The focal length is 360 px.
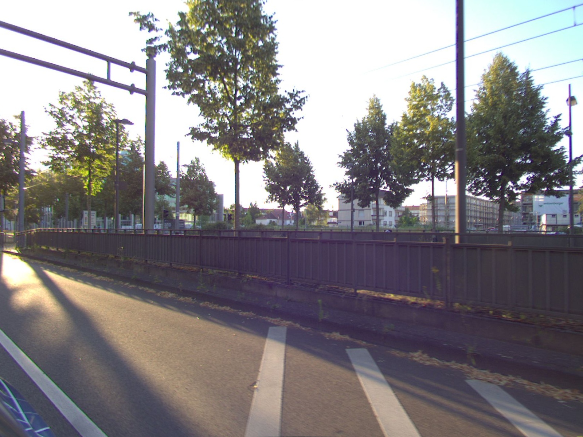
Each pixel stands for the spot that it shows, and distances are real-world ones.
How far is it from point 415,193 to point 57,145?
24.9 meters

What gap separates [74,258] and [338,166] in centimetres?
2062

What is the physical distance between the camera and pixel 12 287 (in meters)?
9.20

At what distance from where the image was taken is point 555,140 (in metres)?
23.7

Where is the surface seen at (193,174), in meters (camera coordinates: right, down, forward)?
(-13.71, -6.04, 51.50)

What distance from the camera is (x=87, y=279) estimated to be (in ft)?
34.0

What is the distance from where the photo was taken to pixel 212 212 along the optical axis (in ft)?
177

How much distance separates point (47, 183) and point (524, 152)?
2407 inches

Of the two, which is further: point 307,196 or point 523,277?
point 307,196

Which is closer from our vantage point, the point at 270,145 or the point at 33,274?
the point at 270,145

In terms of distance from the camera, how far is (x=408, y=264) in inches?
196

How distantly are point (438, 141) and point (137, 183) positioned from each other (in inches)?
1133

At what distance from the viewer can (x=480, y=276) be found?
427cm

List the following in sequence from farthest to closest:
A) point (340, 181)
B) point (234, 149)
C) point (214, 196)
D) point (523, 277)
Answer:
point (214, 196) → point (340, 181) → point (234, 149) → point (523, 277)

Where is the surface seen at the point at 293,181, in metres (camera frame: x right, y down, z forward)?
(0.15, -2.34, 23.93)

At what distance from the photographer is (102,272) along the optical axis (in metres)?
10.9

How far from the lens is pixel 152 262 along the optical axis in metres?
10.1

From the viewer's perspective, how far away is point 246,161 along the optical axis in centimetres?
920

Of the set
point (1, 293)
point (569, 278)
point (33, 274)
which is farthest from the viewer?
point (33, 274)

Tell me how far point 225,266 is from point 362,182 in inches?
932

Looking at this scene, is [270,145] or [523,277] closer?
[523,277]

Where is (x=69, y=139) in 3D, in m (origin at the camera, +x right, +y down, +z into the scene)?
(-8.82, -3.07, 14.68)

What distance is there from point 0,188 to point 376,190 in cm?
2997
